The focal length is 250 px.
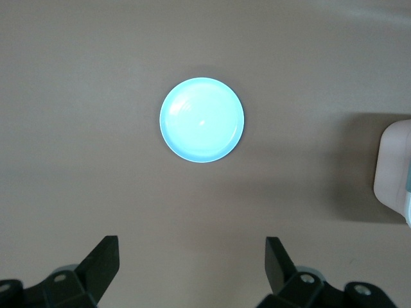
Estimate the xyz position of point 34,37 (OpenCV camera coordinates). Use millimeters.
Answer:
(-381, -264, 543)

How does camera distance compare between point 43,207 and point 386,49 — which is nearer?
point 386,49

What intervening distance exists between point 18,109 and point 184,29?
16.52 inches

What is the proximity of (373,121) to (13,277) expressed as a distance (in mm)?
949

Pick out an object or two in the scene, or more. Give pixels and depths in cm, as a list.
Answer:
- light blue plate (201, 121): 55.8 cm

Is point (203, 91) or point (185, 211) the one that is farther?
point (185, 211)

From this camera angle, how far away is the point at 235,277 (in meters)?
0.617

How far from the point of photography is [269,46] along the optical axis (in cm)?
54.0

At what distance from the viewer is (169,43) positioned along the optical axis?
0.541 metres

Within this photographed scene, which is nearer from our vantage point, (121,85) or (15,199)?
(121,85)

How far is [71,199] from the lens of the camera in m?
0.594

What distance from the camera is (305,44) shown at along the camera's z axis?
538 millimetres

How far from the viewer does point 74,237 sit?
60.7 cm

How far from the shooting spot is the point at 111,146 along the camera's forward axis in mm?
575

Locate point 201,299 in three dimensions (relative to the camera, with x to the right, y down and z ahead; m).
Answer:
(-0.016, 0.362, 0.626)

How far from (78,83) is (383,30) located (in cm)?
67.7

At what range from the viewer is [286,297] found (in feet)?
0.295

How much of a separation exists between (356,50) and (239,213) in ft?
1.467
